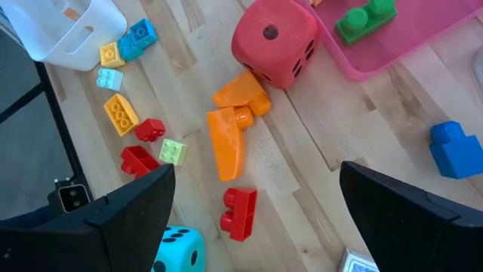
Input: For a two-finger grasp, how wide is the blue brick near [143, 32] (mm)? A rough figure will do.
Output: ~36 mm
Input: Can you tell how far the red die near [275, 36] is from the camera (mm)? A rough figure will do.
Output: ~267 mm
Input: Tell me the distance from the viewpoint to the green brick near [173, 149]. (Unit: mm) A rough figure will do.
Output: ~357 mm
